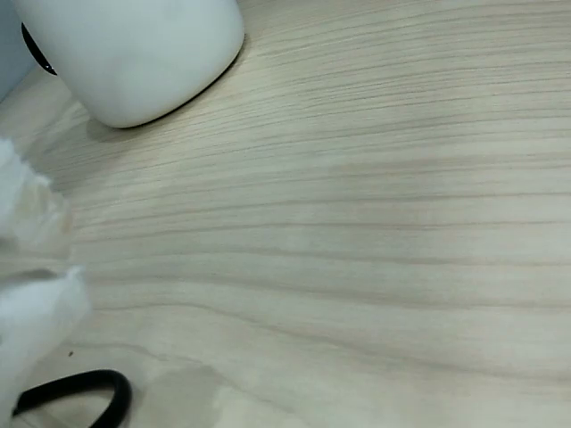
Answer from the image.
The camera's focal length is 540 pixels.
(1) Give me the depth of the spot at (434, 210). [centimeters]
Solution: 11.0 cm
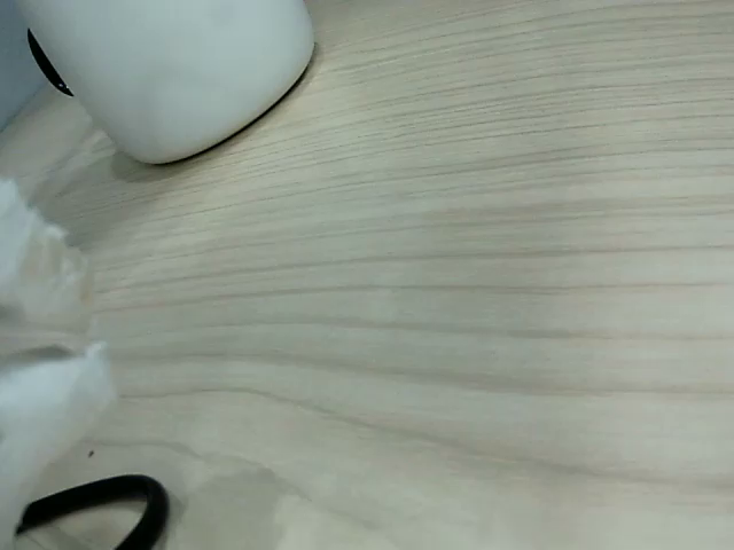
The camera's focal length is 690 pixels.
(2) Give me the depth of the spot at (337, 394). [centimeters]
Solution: 11.1 cm
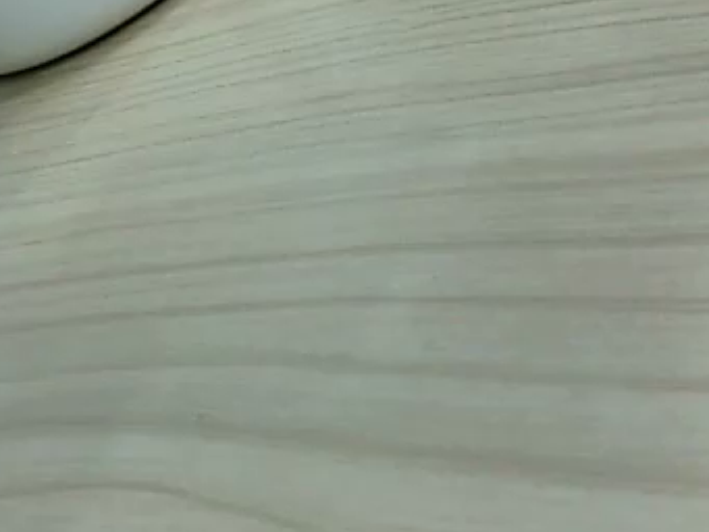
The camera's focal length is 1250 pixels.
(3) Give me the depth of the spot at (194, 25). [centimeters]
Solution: 19.1 cm
